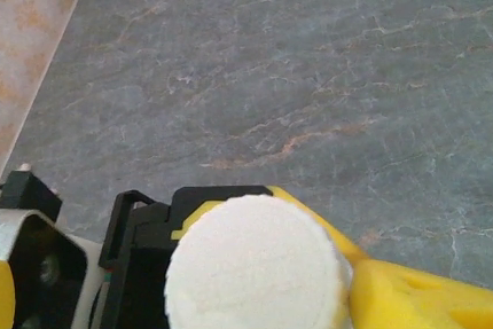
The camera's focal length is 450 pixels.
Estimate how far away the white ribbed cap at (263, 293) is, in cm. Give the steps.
Actual size ~ 3.6 cm
Edges: (165, 293), (346, 293)
Size in pixels = 346 - 165 = 181 px
Depth = focal length * actual size / size in pixels = 450 * 3.6 / 181 = 9.0 cm
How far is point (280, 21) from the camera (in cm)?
50.7
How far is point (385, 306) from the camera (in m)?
0.078
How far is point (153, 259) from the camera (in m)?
0.160
